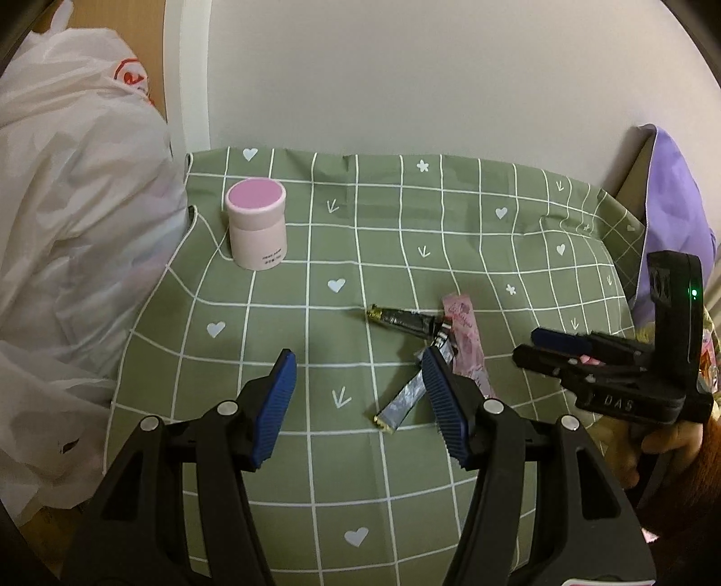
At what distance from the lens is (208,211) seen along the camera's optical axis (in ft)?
0.695

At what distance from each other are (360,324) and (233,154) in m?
0.210

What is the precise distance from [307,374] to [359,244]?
143mm

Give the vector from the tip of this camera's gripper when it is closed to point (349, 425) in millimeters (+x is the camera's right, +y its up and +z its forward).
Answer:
(-5, -56, 39)

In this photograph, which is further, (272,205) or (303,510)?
(272,205)

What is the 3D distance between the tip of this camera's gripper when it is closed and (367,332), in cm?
8.6

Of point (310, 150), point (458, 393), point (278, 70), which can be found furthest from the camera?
point (310, 150)

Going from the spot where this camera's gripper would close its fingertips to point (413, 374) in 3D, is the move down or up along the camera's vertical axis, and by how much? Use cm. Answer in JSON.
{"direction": "down", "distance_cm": 3.0}

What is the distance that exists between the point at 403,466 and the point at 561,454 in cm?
13.2

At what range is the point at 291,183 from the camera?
0.895 ft

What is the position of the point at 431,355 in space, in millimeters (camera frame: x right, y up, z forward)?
(30, -26, 106)

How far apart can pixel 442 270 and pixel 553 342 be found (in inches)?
5.65

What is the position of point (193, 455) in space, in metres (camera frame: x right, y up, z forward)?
(-0.048, -0.049, 0.061)

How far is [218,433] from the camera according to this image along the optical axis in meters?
0.062

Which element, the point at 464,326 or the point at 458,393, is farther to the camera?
the point at 464,326

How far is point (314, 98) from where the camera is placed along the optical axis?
222 millimetres

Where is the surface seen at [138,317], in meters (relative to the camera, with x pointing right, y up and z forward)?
(-0.139, -0.018, 0.136)

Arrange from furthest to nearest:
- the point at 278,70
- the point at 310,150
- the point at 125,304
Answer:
the point at 310,150, the point at 278,70, the point at 125,304

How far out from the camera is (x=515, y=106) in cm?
22.5

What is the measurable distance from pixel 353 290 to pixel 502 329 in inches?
5.98

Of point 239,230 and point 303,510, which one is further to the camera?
point 239,230

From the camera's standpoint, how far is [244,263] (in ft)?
0.746

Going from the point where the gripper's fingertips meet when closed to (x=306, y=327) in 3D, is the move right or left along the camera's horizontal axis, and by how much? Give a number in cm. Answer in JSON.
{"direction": "left", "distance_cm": 3.8}

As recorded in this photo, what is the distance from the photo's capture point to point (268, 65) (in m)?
0.186

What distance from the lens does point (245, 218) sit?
191 mm

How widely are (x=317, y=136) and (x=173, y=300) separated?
0.210 metres

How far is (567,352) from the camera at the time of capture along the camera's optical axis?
13.9 cm
